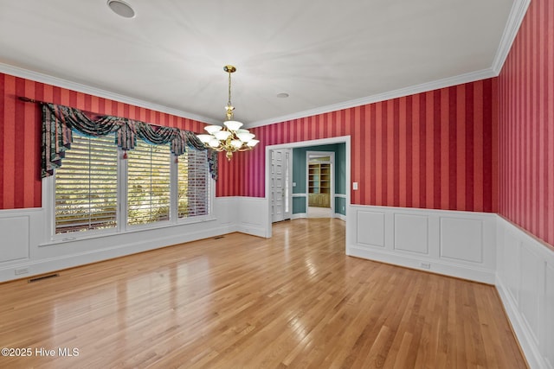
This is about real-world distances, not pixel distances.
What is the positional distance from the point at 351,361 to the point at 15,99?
5.22 metres

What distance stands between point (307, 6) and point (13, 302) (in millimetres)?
4445

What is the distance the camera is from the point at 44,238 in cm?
348

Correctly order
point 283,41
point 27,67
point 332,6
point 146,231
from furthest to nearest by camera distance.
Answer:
point 146,231 → point 27,67 → point 283,41 → point 332,6

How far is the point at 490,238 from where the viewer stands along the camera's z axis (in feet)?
10.6

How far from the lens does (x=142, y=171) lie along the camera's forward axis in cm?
459

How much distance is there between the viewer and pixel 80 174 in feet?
12.5

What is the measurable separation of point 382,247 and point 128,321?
3.81m

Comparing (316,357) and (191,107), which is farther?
(191,107)

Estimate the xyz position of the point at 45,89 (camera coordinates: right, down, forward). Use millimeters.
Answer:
(-3520, -1448, 3527)

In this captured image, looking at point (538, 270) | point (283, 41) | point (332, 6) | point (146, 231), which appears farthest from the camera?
point (146, 231)

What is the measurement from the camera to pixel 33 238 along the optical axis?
3391mm

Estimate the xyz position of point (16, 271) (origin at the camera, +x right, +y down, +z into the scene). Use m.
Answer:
(-3.65, 1.23, 3.26)

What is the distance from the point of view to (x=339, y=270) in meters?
3.72

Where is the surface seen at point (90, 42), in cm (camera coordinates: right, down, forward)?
(-213, -162, 265)

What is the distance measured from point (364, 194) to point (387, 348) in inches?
111

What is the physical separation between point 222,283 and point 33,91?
3.96 m

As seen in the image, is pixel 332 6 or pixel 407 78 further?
pixel 407 78

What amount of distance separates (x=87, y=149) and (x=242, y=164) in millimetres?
3422

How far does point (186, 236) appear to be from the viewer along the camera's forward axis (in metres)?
5.30

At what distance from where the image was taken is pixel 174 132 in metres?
5.00

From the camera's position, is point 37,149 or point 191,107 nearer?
point 37,149

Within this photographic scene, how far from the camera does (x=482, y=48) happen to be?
2.74m
